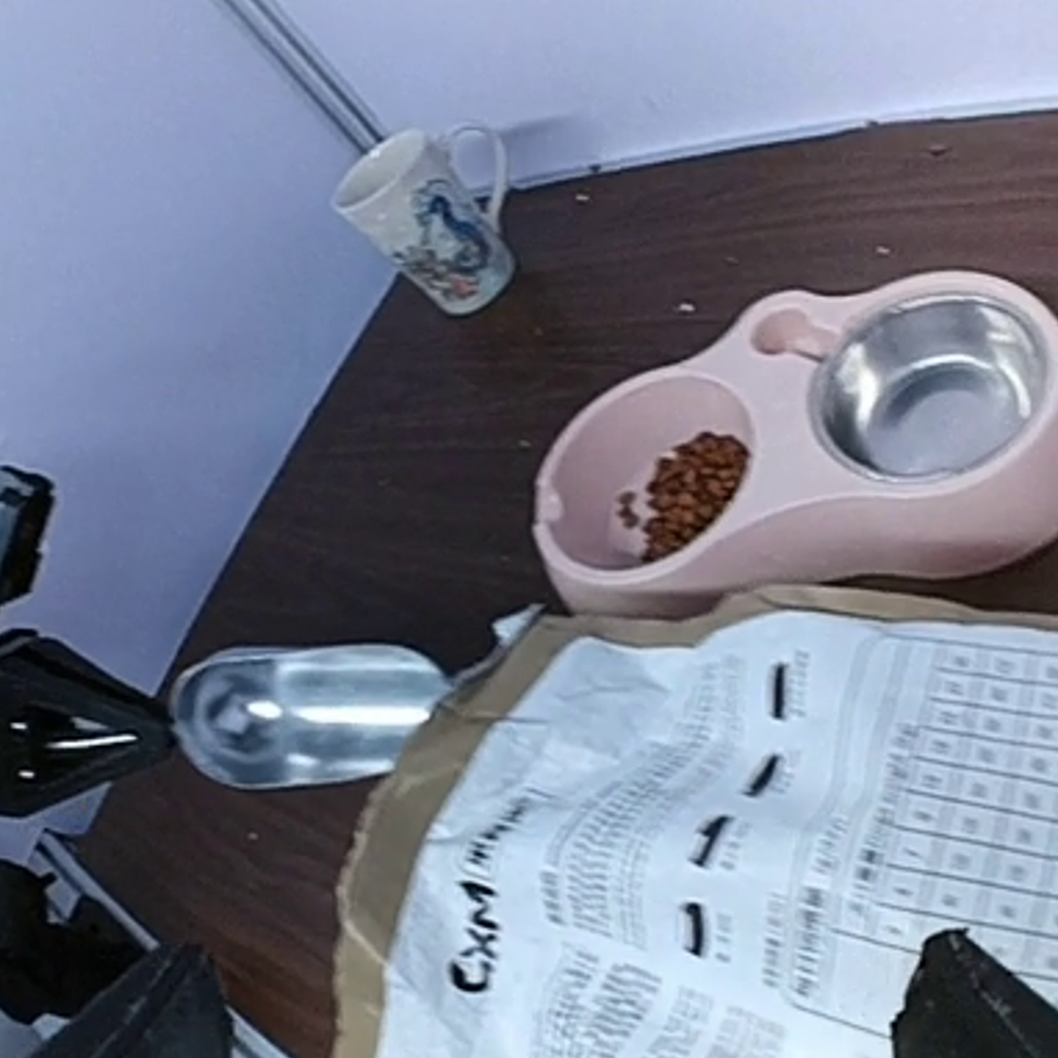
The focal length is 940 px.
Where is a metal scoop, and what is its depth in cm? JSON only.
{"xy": [264, 715], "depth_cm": 36.2}
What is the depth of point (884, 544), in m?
0.410
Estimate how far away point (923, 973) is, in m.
0.089
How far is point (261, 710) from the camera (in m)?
0.362
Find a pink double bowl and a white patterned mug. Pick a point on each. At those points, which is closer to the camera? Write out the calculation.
Pink double bowl: pixel (915, 416), depth ≈ 45.2 cm
White patterned mug: pixel (405, 198), depth ≈ 67.7 cm
Compare the depths: 45.2 < 67.7
Closer to the camera: pink double bowl
